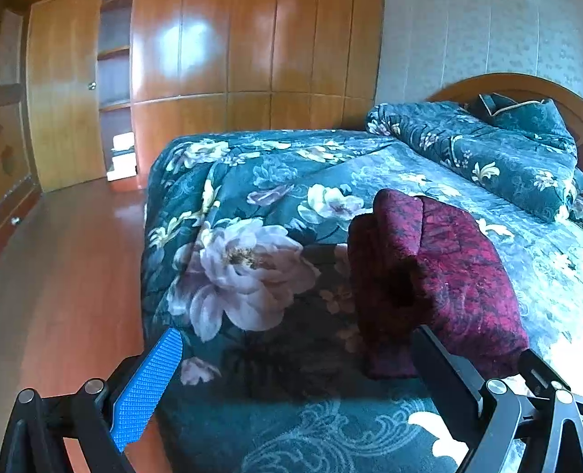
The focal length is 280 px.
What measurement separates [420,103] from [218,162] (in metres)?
1.416

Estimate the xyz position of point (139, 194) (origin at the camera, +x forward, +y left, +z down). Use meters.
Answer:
(1.895, 1.151, -0.332)

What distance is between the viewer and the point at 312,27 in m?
1.836

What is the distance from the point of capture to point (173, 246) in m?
0.445

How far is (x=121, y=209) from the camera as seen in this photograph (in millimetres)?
1686

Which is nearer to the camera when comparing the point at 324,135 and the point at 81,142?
the point at 324,135

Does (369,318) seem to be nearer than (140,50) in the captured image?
Yes

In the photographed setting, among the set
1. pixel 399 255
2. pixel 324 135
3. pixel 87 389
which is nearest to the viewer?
pixel 87 389

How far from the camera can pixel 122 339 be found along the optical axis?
843mm

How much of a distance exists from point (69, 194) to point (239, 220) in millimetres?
2369

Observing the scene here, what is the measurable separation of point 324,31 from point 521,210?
2.066 metres

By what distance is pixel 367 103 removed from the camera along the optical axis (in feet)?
7.988

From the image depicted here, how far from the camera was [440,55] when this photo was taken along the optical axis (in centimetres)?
161.2

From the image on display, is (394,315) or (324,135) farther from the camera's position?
(324,135)

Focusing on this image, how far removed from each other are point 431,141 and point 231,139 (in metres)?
0.861

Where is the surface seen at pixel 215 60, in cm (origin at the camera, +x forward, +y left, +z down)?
(170.5, 55.8, -129.7)

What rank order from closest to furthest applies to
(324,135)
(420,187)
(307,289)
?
1. (307,289)
2. (420,187)
3. (324,135)

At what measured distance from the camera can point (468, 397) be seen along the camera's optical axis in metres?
0.060

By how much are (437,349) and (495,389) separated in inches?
1.16

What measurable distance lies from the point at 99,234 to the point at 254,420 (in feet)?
5.464

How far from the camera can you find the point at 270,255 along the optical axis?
1.435 ft

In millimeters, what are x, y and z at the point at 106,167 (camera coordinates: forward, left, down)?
(1917, 1541, -590)

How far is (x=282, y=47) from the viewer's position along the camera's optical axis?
1.848 m
